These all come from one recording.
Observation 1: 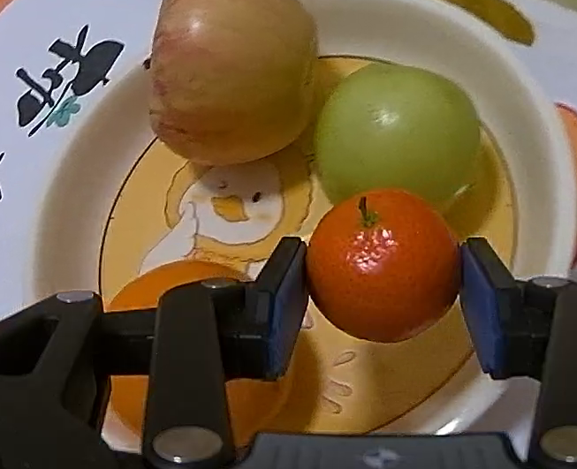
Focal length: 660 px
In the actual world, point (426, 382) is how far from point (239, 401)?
approx. 6.0cm
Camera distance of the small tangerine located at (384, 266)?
approx. 12.5cm
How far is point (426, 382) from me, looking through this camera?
approx. 20.4cm
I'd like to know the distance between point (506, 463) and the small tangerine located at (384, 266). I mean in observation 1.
approx. 6.9cm
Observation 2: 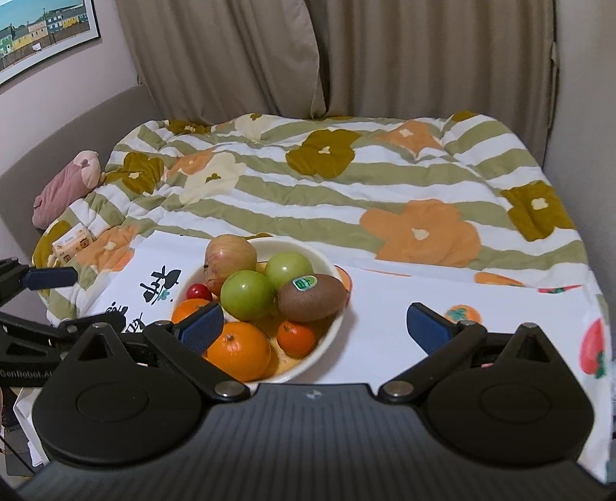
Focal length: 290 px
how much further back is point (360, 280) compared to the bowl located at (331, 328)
approx. 8.2cm
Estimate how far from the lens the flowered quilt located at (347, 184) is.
approx. 82.3cm
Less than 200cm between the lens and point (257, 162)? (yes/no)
yes
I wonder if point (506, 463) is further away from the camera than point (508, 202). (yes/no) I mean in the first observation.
no
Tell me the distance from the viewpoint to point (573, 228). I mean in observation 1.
approx. 18.4cm
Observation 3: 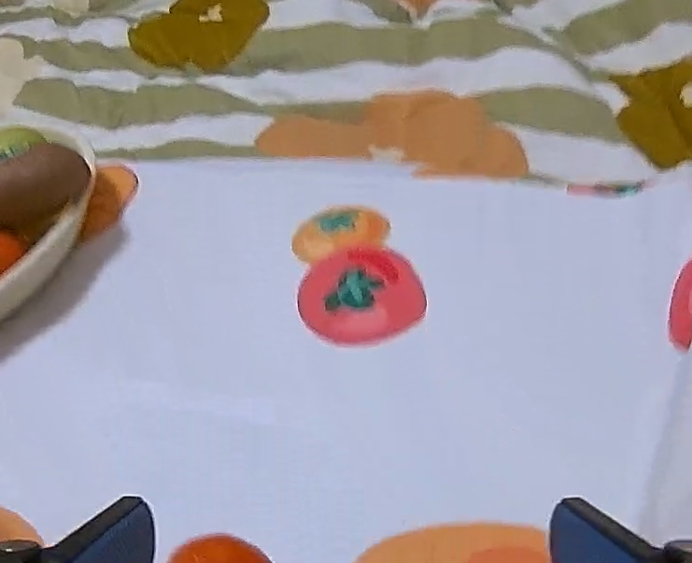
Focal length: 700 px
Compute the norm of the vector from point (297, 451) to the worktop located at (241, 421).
approx. 2.8cm
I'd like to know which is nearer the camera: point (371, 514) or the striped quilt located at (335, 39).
point (371, 514)
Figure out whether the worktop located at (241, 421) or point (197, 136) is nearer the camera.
the worktop located at (241, 421)
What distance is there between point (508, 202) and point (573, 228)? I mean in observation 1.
approx. 3.8cm
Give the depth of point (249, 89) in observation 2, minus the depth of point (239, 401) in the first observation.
106.7cm
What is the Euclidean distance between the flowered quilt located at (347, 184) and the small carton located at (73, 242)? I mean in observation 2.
approx. 94.0cm
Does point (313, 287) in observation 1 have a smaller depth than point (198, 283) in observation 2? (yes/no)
yes
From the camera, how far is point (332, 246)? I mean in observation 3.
approx. 34.8cm
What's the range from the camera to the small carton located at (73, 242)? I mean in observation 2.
approx. 73.3cm
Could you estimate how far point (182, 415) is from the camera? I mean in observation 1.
approx. 7.1cm
